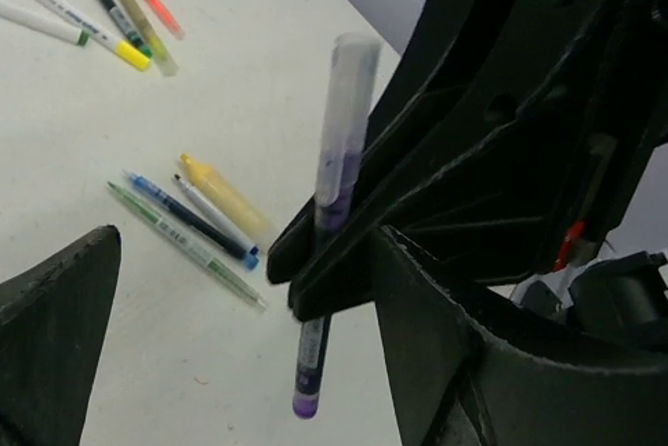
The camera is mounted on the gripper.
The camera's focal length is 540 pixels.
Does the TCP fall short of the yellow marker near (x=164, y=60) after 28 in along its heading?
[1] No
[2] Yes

1

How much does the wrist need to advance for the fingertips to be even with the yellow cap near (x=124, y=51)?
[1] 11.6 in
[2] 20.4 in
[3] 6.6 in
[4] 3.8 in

1

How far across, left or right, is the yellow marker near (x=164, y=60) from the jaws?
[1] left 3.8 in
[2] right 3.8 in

1

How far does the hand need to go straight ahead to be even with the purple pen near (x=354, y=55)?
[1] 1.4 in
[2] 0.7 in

2

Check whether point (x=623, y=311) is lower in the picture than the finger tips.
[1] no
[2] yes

2

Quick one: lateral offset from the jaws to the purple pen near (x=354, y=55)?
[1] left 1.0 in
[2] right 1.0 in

2

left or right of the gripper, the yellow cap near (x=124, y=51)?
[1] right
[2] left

2

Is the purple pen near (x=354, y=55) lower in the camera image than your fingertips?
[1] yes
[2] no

2

